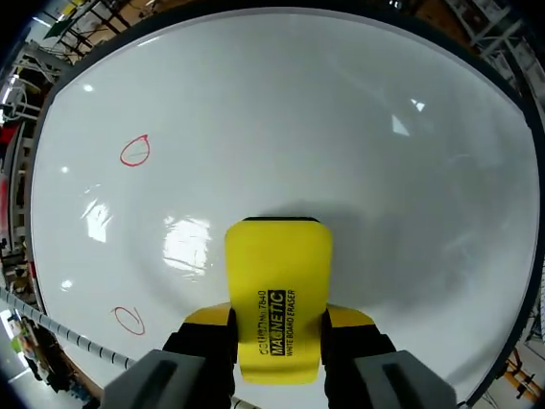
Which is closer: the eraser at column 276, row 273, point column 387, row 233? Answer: the eraser at column 276, row 273
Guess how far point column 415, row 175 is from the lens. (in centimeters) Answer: 11.3 cm
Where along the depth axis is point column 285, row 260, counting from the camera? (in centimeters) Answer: 8.2 cm
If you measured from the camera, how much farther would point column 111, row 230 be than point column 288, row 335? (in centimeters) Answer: 5.8 cm
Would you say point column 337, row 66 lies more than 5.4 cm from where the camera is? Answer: yes
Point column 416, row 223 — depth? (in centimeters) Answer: 11.2 cm
